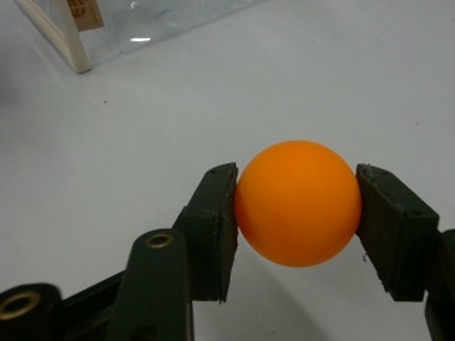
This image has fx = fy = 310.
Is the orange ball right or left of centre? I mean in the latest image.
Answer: right
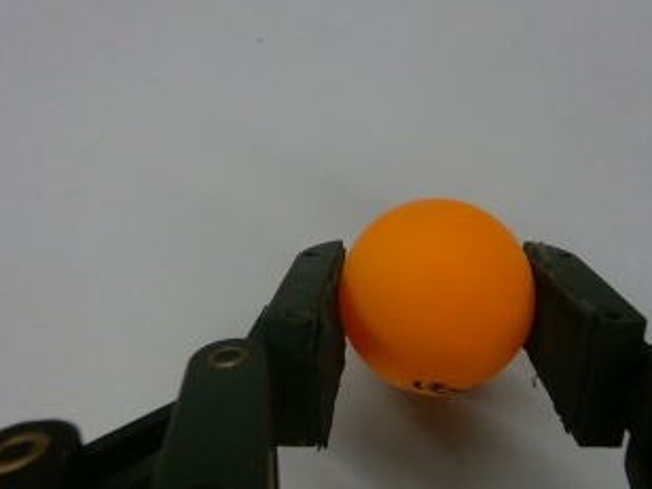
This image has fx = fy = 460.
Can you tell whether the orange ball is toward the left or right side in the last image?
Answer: right
